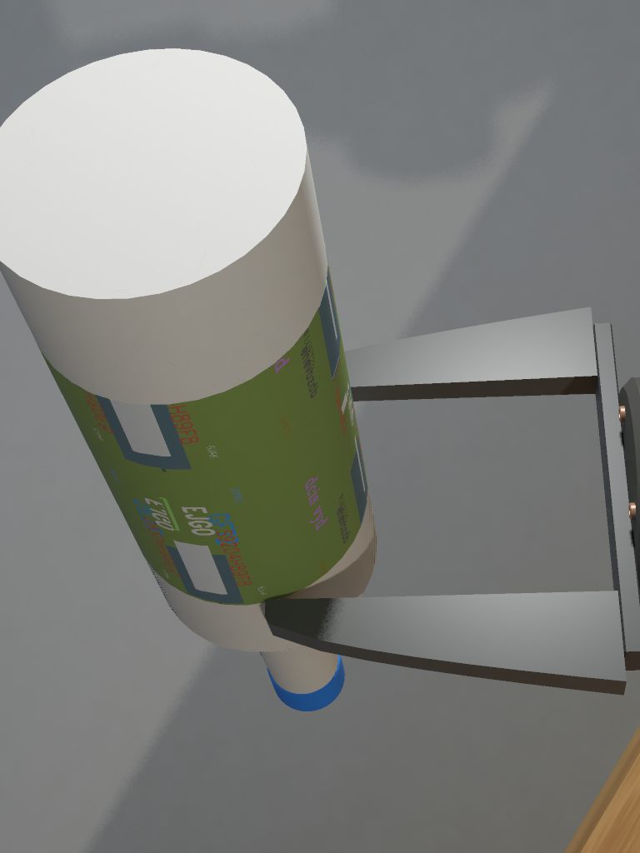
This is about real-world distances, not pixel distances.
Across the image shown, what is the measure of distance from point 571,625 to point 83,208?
185mm

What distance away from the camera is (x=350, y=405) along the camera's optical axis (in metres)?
0.37

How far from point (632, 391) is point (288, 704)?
218 millimetres

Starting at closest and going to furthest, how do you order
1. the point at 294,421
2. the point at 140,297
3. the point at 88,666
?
the point at 140,297 < the point at 294,421 < the point at 88,666

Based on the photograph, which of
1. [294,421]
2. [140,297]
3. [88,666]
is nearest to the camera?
[140,297]

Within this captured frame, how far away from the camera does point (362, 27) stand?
163.2cm

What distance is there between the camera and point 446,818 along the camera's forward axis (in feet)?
5.17

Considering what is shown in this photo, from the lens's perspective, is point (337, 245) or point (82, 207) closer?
point (82, 207)

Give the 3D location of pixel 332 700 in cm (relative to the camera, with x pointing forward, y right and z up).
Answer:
(54.0, 0.5, -11.1)

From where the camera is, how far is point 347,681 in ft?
5.20

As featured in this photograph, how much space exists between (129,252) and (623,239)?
140.4cm

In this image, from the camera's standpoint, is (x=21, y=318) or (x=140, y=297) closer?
(x=140, y=297)

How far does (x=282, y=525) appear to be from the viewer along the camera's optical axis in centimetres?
36.9

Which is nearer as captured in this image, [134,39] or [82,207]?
[82,207]

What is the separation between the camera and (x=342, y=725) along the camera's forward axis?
5.193ft

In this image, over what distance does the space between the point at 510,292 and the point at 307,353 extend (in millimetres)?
1316

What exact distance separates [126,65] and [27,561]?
134.0 cm

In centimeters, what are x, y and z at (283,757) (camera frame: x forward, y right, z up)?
(158.1, -4.3, -39.5)

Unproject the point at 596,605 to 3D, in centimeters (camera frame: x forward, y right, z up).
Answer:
(38.4, 8.0, -5.2)

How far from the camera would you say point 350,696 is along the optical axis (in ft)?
5.20

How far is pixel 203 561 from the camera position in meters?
0.38

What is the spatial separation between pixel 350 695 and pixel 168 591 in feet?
3.93

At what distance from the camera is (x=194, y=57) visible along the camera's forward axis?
1.034 feet
